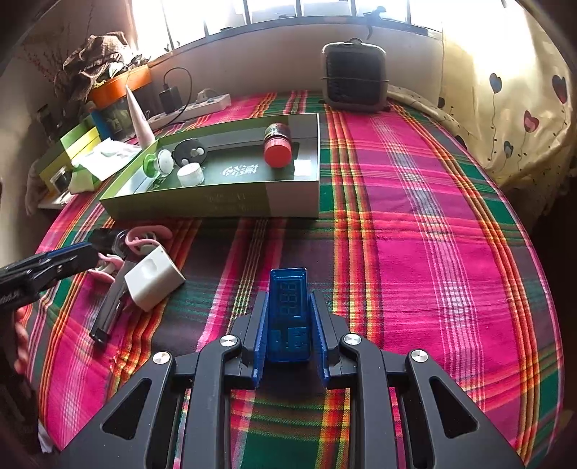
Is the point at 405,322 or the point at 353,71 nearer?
the point at 405,322

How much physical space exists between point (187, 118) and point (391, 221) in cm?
51.3

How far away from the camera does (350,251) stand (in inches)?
5.87

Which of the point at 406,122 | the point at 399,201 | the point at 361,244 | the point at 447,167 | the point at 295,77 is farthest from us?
the point at 295,77

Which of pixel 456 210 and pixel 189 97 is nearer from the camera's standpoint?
pixel 456 210

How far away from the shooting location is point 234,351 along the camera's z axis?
2.92 inches

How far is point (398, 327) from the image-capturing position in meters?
0.111

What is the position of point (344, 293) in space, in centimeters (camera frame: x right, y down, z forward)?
(3.5, 3.1, 13.0)

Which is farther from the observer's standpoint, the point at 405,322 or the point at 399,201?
the point at 399,201

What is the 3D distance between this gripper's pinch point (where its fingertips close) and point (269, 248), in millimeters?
46

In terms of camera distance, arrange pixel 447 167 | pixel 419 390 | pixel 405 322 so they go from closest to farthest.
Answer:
pixel 419 390
pixel 405 322
pixel 447 167

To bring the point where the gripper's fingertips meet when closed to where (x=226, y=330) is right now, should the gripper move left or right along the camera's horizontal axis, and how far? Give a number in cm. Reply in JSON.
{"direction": "left", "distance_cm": 3.8}

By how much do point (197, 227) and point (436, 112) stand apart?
1.586ft

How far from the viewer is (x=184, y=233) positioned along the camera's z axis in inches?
7.12

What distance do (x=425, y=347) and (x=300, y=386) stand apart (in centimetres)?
7.4

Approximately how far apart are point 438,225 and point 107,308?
0.910 ft

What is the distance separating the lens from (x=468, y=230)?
145 millimetres

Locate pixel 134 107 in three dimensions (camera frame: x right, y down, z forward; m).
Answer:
(-0.269, -0.238, 0.267)

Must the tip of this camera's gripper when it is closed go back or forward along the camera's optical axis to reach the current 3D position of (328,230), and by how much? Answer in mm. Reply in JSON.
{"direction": "forward", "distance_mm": 34}

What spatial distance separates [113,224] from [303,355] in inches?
10.06

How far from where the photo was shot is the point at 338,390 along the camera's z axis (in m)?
0.095

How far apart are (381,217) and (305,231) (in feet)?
0.203

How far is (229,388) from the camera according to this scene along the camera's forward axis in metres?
0.063

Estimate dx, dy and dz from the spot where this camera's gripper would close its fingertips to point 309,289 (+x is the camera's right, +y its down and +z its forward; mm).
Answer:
(13, -8, 6)

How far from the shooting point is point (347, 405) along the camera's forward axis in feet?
0.289

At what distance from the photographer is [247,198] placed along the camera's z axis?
0.165m

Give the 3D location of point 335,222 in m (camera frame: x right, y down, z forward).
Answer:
(0.037, -0.015, 0.167)
